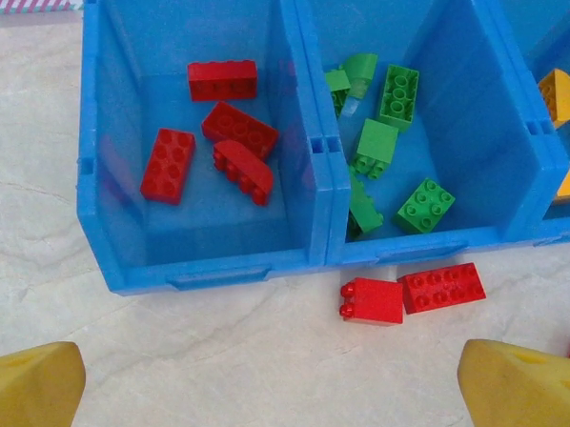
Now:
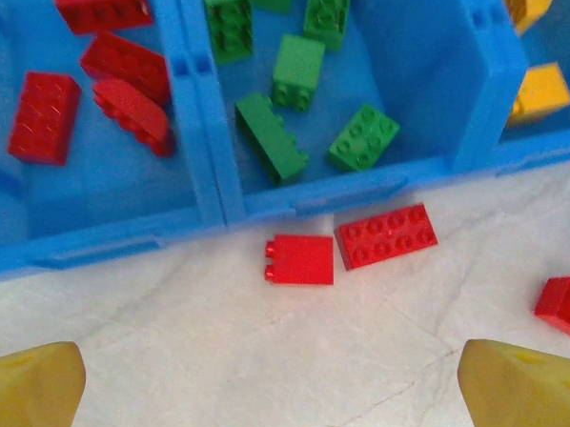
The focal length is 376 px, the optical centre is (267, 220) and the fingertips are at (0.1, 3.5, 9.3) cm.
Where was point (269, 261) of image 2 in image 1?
[349, 299]
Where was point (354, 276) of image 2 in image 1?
[413, 319]
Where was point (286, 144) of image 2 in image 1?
[367, 205]
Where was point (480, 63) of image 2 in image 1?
[533, 161]
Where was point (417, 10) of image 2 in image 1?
[478, 113]
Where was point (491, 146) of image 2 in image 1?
[537, 222]
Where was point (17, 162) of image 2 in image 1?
[143, 200]
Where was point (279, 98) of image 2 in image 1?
[358, 167]
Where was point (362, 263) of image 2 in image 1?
[423, 308]
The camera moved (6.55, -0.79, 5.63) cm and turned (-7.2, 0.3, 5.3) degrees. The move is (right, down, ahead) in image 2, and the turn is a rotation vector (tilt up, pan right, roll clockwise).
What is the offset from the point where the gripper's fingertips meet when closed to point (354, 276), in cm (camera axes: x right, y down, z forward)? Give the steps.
Match in image 1: (413, 319)
Lens distortion: small
With the camera's turn undone = (413, 319) rotated by (7.2, -0.3, -5.3) degrees = (414, 256)
Parallax in x = 414 - 354 = 60 px
Pixels from centre = 414 - 267 = 147 px
Depth = (focal length * move right - pixels from centre * move ahead) / parallax = (376 * 6.55 - 147 * 5.63) / 60 = (2462.8 - 827.61) / 60 = 1635.19 / 60 = 27.3 cm
Right of the camera = (x - centre x) * depth / focal length = (354 - 267) * 27.3 / 376 = 6.3 cm
Down from the camera = (y - centre y) * depth / focal length = (276 - 220) * 27.3 / 376 = 4.1 cm
From the fingertips = (right, down, depth) - fingertips = (6.3, 4.1, 27.3) - (0.1, 3.5, 9.3) = (6.2, 0.6, 18.0) cm
Is that point where the fingertips would close? no
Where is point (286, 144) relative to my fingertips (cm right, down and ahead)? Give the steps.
Match in image 1: (367, 205)
Lens distortion: small
With the camera's turn undone = (367, 205) rotated by (7.2, -0.3, -5.3) degrees = (362, 148)
Parallax in x = 362 - 286 = 76 px
Pixels from centre = 362 - 267 = 95 px
Depth = (focal length * move right - pixels from centre * move ahead) / parallax = (376 * 6.55 - 95 * 5.63) / 76 = (2462.8 - 534.85) / 76 = 1927.95 / 76 = 25.4 cm
Right of the camera = (x - centre x) * depth / focal length = (286 - 267) * 25.4 / 376 = 1.3 cm
Down from the camera = (y - centre y) * depth / focal length = (144 - 220) * 25.4 / 376 = -5.1 cm
From the fingertips = (right, down, depth) - fingertips = (1.3, -5.1, 25.4) - (0.1, 3.5, 9.3) = (1.2, -8.6, 16.1) cm
Is that point where the fingertips would close? no
